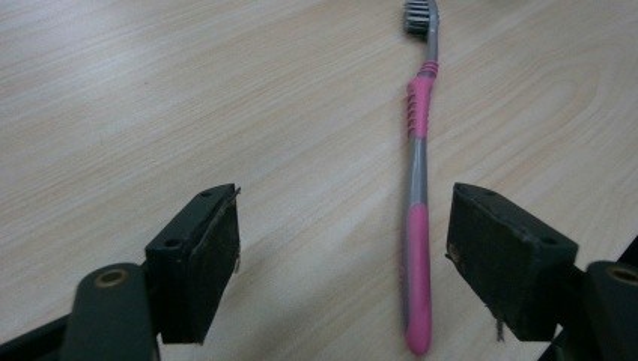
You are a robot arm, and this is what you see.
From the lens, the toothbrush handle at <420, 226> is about 4.7 in away.
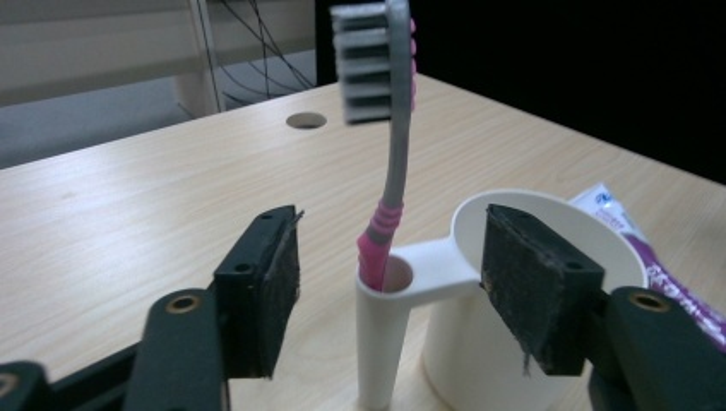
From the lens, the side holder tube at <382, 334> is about 5.5 in away.
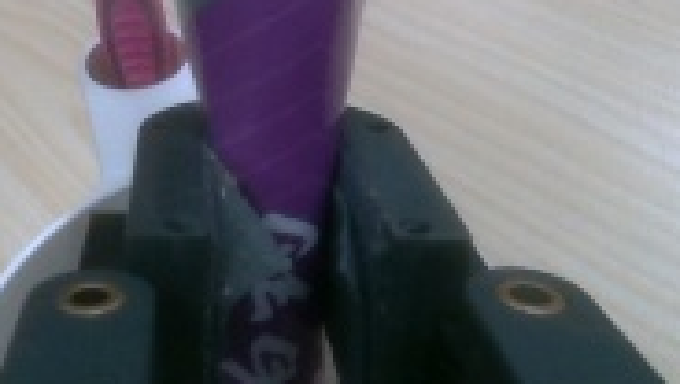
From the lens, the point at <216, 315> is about 3.2 in away.
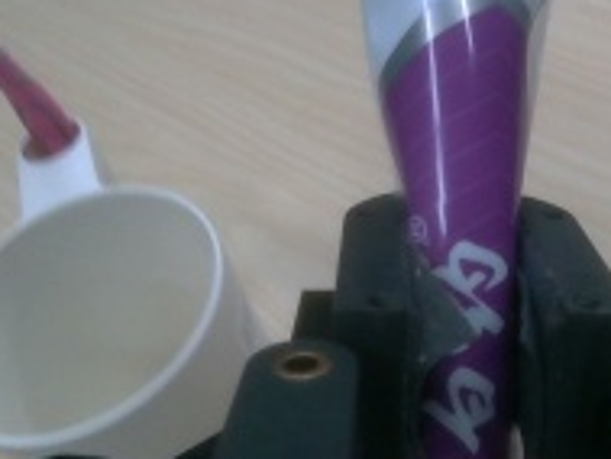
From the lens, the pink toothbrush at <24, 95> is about 8.7 in away.
